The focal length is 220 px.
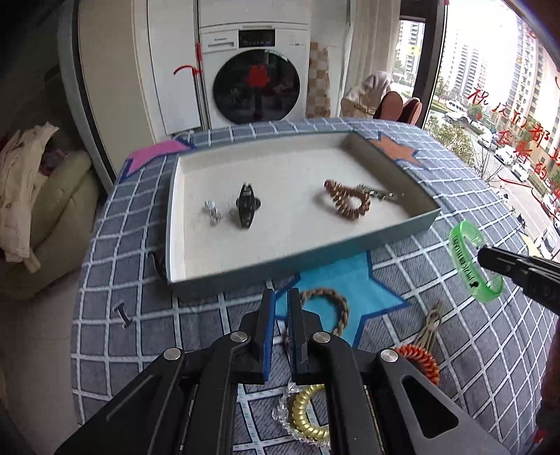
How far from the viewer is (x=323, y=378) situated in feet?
0.206

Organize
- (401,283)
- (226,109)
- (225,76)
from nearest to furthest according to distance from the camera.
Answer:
(401,283), (225,76), (226,109)

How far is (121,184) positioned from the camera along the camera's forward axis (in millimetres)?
284

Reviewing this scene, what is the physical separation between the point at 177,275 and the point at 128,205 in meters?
0.182

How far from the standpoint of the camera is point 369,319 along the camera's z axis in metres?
0.162

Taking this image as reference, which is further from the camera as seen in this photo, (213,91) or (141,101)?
(213,91)

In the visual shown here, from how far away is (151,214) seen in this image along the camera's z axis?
0.239 metres

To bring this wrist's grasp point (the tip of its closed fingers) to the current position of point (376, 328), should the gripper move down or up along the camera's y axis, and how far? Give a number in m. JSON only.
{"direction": "down", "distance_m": 0.039}

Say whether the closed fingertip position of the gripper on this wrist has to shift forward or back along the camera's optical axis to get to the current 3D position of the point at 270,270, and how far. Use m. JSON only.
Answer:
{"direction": "forward", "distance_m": 0.036}

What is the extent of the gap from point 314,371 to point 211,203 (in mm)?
208

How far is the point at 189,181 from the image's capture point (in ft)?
0.900

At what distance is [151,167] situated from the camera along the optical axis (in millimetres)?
313

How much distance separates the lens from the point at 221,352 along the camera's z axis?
66 millimetres

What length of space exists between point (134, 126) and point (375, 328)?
104.6cm

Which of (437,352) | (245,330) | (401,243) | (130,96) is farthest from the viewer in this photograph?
(130,96)

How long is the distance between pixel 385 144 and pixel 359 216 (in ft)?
0.829

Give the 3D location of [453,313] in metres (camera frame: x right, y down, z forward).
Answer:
(0.171, 0.075, 0.157)

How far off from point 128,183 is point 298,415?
386 millimetres

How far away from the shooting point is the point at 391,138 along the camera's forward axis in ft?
1.326

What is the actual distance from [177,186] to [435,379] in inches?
12.93

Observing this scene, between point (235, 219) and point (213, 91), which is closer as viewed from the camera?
point (235, 219)

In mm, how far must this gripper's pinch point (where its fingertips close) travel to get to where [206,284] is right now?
62

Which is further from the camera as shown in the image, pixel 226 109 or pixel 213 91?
pixel 226 109

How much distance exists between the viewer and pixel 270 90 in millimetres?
998

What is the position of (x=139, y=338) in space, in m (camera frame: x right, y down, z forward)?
(-0.125, 0.087, 0.144)

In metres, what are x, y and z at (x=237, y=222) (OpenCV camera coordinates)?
(-0.047, -0.018, 0.224)

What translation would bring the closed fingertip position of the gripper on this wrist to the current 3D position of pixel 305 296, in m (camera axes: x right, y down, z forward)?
(0.019, 0.013, 0.044)
